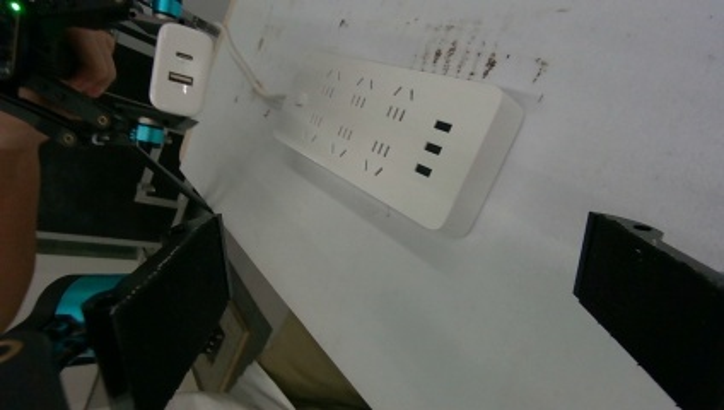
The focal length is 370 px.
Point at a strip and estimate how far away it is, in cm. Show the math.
Position in the image: (397, 135)
Opposite edges: (361, 188), (419, 72)
Apparent span = sqrt((419 - 361)**2 + (188 - 72)**2) = 130 px
True span ~ 8.4 cm
Depth = focal length * true span / apparent span = 370 * 8.4 / 130 = 23.9 cm
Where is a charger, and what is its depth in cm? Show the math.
Position in the image: (180, 69)
Opposite edges: (170, 111), (189, 28)
Apparent span = sqrt((189 - 170)**2 + (111 - 28)**2) = 85 px
True span ~ 4.7 cm
Depth = focal length * true span / apparent span = 370 * 4.7 / 85 = 20.5 cm
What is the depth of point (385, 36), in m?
0.309
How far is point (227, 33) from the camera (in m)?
0.559
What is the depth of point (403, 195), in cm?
22.6
